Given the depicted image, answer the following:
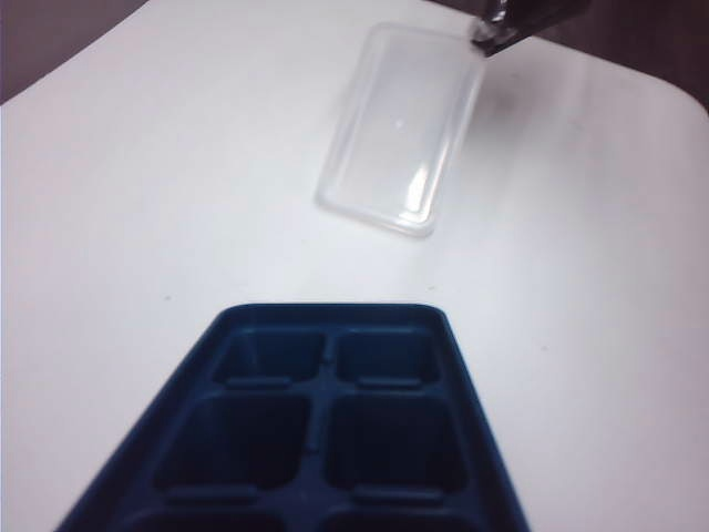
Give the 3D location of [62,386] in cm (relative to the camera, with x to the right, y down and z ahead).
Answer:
(-11.6, 4.6, 19.4)

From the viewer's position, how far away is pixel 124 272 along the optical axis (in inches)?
9.12

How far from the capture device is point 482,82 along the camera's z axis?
39.2cm

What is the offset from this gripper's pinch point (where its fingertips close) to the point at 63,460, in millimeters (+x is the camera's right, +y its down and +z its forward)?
(-97, 30, 83)

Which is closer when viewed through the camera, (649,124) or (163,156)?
(163,156)

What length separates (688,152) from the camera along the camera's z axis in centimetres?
37.2

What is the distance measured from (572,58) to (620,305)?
0.272 meters

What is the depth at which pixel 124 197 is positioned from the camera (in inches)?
10.24

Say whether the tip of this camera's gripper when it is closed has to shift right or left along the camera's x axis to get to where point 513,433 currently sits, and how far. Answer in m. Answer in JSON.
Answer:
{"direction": "right", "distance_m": 0.071}

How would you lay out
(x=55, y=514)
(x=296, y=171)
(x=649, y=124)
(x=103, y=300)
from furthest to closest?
(x=649, y=124), (x=296, y=171), (x=103, y=300), (x=55, y=514)

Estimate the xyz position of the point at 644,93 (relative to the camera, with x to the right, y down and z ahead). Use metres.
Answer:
(0.232, -0.144, 0.419)

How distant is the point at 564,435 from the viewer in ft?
0.701

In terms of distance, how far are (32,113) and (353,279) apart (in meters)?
0.210

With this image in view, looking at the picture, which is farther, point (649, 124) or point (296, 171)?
point (649, 124)

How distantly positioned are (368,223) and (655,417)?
16.5 cm

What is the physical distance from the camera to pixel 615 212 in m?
0.314

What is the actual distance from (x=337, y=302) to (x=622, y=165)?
0.773 ft

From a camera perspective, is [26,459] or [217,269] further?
[217,269]

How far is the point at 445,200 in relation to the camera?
29.8 cm

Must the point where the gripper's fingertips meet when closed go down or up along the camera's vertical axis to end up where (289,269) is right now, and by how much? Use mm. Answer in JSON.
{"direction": "up", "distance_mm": 37}

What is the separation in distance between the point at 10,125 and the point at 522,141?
1.028 ft

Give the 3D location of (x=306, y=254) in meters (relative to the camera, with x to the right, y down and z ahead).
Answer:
(-0.029, -0.007, 0.255)

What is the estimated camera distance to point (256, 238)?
257 millimetres

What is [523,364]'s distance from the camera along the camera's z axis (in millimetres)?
233

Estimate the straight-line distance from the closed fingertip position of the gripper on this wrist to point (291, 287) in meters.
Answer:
0.150

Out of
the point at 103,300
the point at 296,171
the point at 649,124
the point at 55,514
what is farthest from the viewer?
the point at 649,124

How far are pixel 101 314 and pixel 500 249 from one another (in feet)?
0.655
